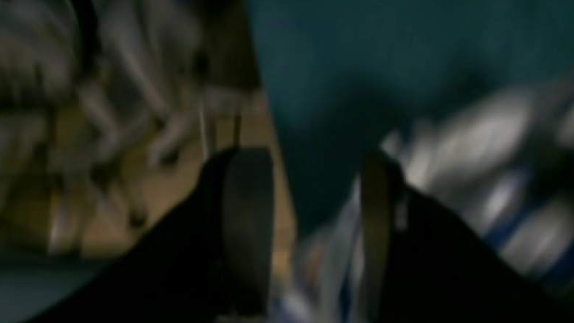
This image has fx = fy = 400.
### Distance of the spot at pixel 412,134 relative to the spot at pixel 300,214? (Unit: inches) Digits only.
3

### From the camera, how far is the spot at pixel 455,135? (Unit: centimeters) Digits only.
19

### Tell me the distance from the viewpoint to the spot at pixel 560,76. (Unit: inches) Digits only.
7

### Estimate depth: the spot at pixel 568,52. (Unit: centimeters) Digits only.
18

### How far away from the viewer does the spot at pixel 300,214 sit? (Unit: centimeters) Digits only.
23

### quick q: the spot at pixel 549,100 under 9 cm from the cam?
nope

